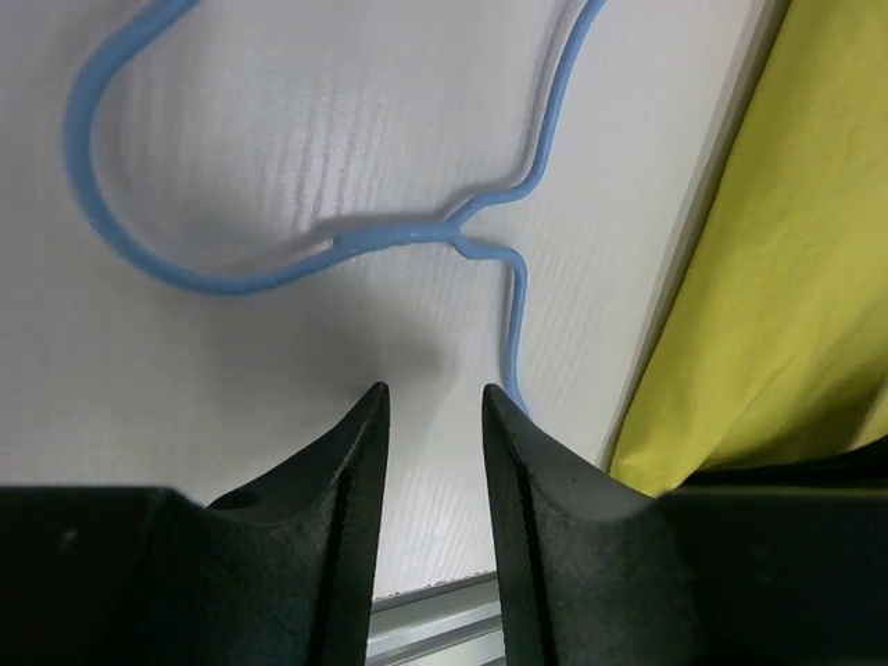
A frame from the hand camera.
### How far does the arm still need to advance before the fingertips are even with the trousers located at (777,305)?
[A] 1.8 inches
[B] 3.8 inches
A

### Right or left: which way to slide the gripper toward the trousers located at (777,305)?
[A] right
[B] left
A

